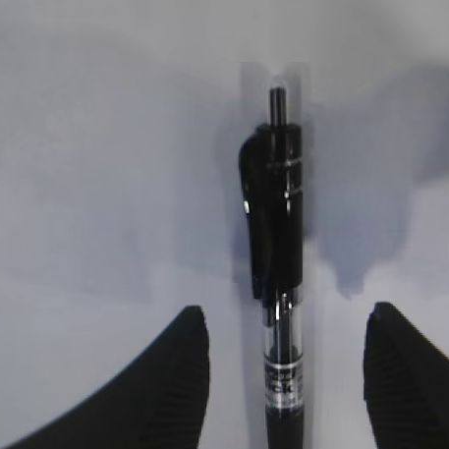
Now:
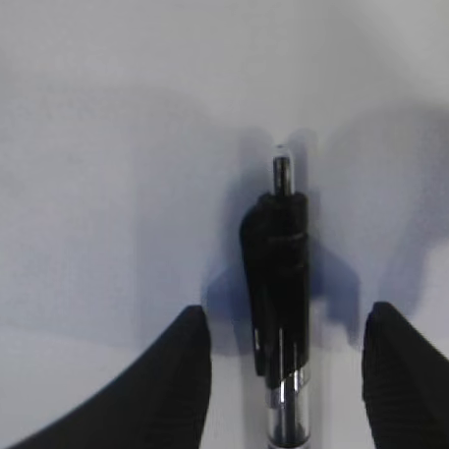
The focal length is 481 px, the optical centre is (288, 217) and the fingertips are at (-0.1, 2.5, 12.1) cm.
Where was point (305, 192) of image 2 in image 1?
[298, 122]
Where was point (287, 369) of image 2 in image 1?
[282, 289]
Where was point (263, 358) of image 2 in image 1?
[260, 283]
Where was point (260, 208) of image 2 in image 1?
[258, 136]
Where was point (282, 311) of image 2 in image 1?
[277, 233]
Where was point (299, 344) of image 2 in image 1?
[293, 265]
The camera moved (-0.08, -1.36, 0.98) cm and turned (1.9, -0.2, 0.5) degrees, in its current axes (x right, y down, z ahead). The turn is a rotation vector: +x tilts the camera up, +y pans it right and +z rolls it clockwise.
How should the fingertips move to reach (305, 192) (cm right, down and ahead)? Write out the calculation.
Same point in image 1: (298, 122)
Lens distortion: small
Corrected for the turn = (298, 122) rotated by (-1.9, 0.2, -0.5) degrees = (299, 138)
Shift in y = 138 − 192 = -54 px
Pixels from centre = 138 − 217 = -79 px
Depth = (focal length × move down − pixels from centre × move ahead) ÷ shift = (481 × (-1.36) − (-79) × 0.98) ÷ (-54) = (-654.16 − (-77.42)) ÷ (-54) = -576.74 ÷ (-54) = 10.7 cm
Right of the camera = (x − centre x) × depth ÷ focal length = (305 − 288) × 10.7 ÷ 481 = 0.4 cm
Down from the camera = (y − centre y) × depth ÷ focal length = (192 − 217) × 10.7 ÷ 481 = -0.6 cm
From the fingertips = (right, down, depth) − fingertips = (0.4, -0.6, 10.7) − (-0.1, 2.5, 12.1) = (0.5, -3.1, -1.4) cm
Would closing now pinch that exact spot? no
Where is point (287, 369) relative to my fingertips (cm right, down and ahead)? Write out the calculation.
Same point in image 1: (282, 289)
Lens distortion: small
Corrected for the turn = (282, 289) rotated by (-1.9, 0.2, -0.5) degrees = (284, 305)
Shift in y = 305 − 369 = -64 px
Pixels from centre = 305 − 217 = 88 px
Depth = (focal length × move down − pixels from centre × move ahead) ÷ shift = (481 × (-1.36) − 88 × 0.98) ÷ (-64) = (-654.16 − 86.24) ÷ (-64) = -740.4 ÷ (-64) = 11.6 cm
Right of the camera = (x − centre x) × depth ÷ focal length = (287 − 288) × 11.6 ÷ 481 = 0.0 cm
Down from the camera = (y − centre y) × depth ÷ focal length = (369 − 217) × 11.6 ÷ 481 = 3.7 cm
From the fingertips = (right, down, depth) − fingertips = (0.0, 3.7, 11.6) − (-0.1, 2.5, 12.1) = (0.1, 1.2, -0.5) cm
Would closing now pinch that exact spot? yes
